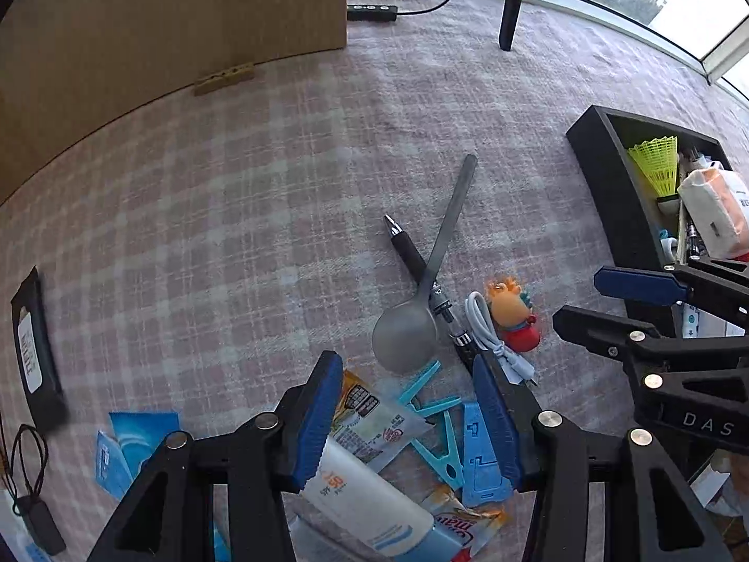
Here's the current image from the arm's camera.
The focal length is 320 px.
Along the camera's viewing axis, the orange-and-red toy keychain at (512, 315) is 19.4 cm out.
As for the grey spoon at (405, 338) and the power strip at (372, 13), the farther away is the power strip.
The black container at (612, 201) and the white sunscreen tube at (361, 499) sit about 28.5 cm from each other.
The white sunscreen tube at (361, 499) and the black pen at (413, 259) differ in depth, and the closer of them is the white sunscreen tube.
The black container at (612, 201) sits 22.7 cm from the camera.
